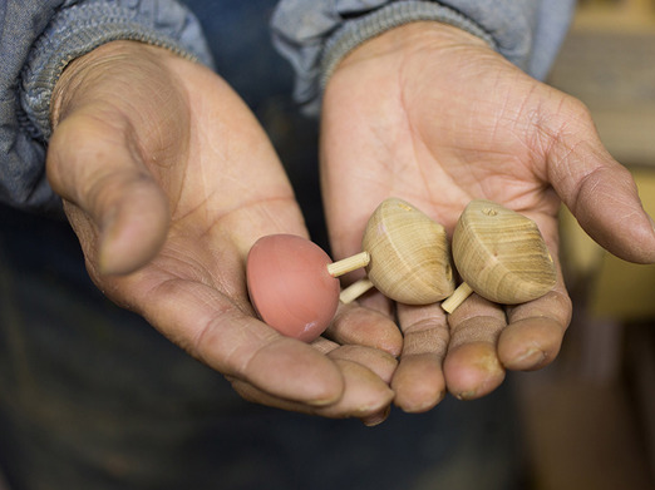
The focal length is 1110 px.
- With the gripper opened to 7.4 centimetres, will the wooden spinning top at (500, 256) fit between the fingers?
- Yep
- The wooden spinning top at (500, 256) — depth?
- 38.1 centimetres
